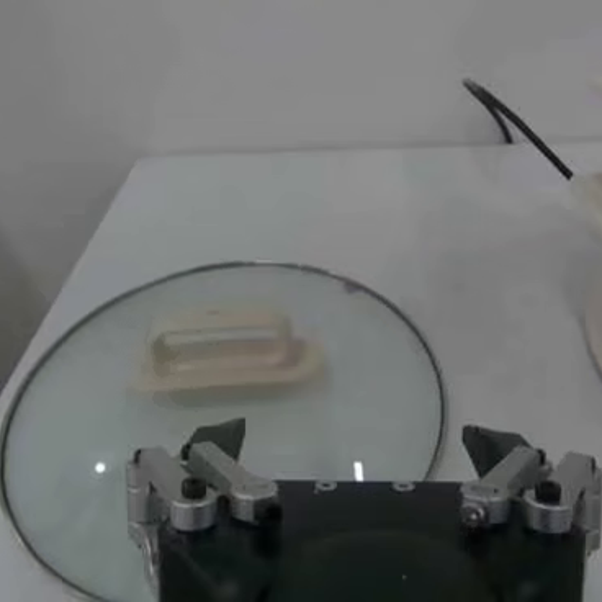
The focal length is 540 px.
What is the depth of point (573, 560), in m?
0.138
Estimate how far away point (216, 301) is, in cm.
41.9
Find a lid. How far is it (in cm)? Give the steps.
Pixel: (344, 419)
Opposite edges: (4, 506), (412, 324)
Apparent size = sqrt((412 - 4)**2 + (506 - 324)**2) = 447 px
Real size ~ 28.0 cm
Distance = focal length * real size / apparent size = 540 * 28.0 / 447 = 33.8 cm
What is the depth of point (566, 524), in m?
0.147
